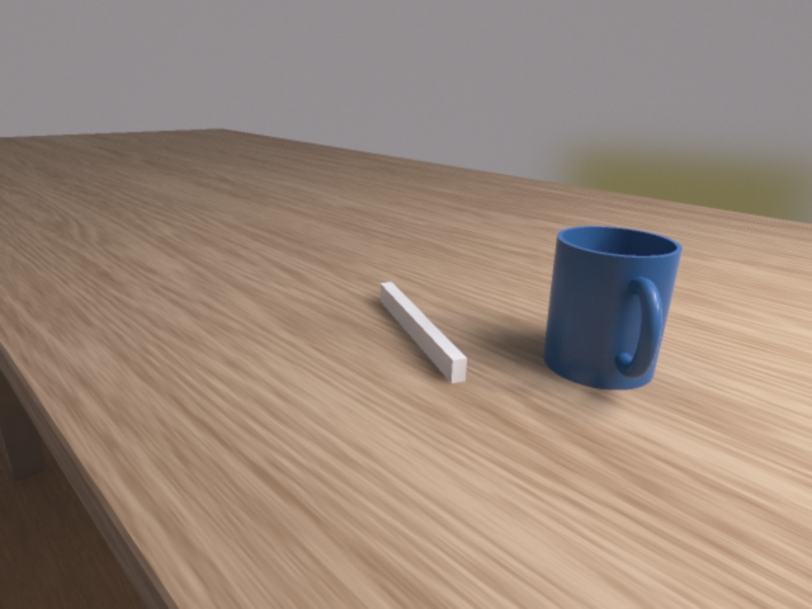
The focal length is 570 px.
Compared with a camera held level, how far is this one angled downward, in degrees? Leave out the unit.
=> 22
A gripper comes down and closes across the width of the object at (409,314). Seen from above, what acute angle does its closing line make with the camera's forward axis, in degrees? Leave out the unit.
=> 70
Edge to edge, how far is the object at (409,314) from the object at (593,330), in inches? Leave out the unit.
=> 2.3
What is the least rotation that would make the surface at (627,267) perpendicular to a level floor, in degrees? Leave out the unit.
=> 0
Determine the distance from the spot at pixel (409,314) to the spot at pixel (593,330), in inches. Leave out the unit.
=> 5.1
